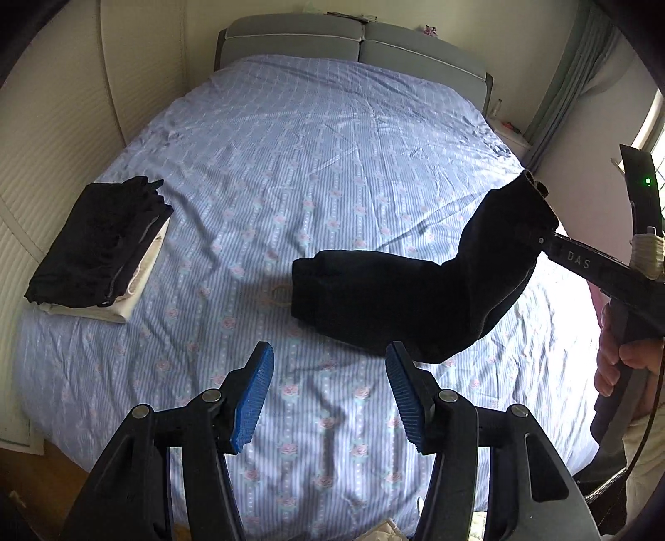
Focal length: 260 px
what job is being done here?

folding and stacking clothes

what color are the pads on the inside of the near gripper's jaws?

blue

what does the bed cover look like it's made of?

It looks like a thin woven fabric, probably cotton.

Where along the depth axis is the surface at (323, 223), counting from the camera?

479mm

